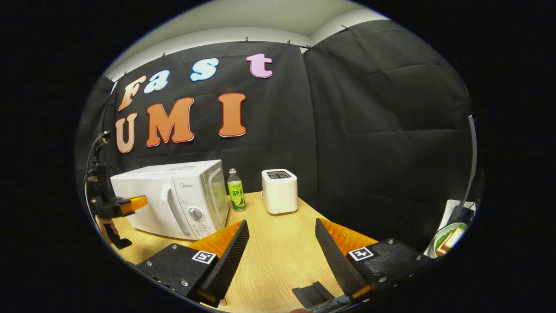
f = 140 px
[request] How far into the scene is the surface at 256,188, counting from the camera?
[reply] around 88.6 cm
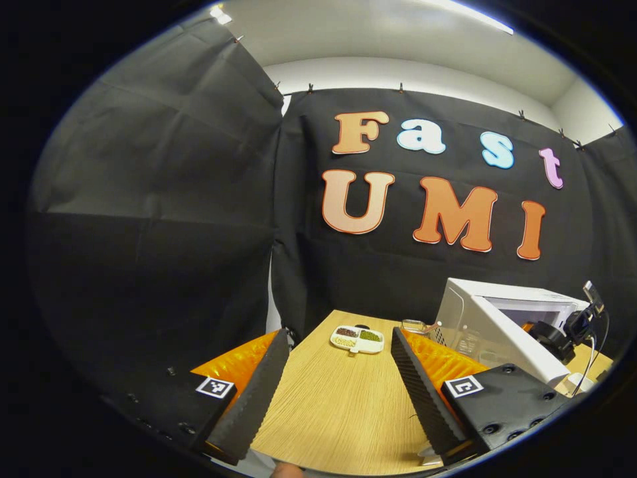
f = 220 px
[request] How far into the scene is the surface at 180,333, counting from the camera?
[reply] around 52.1 cm
